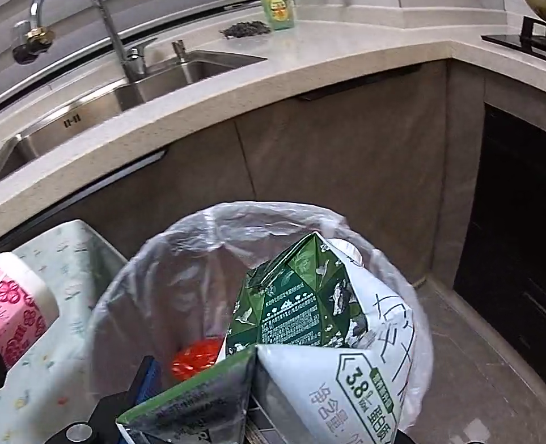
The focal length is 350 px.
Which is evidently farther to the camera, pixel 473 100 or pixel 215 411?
pixel 473 100

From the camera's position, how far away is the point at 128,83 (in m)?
0.796

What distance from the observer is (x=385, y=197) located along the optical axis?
74.7 cm

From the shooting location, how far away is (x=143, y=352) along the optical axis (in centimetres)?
28.5

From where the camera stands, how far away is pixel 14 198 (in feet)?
1.213

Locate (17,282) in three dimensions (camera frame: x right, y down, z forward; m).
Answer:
(-0.116, 0.024, 0.128)

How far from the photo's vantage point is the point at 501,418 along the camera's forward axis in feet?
2.309

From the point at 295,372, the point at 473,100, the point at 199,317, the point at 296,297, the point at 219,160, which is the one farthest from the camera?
the point at 473,100

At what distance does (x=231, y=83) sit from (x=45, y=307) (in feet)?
1.393

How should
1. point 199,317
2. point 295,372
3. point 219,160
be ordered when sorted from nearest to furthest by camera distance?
point 295,372 → point 199,317 → point 219,160

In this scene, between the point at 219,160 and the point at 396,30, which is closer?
the point at 219,160

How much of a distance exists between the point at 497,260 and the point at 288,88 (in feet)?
2.211

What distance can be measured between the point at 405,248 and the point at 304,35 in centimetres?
58.8

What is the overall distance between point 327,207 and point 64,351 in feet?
1.749

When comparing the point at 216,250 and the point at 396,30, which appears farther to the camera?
the point at 396,30

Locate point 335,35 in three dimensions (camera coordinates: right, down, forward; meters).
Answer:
(0.146, -0.415, 0.693)

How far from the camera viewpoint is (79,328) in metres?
0.253

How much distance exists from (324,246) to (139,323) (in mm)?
217

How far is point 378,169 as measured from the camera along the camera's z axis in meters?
0.696

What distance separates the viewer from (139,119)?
17.47 inches

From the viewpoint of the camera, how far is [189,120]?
1.479 ft

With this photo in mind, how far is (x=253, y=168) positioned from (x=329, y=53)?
241 millimetres

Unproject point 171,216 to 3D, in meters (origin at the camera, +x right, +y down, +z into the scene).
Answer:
(-0.153, -0.010, 0.520)
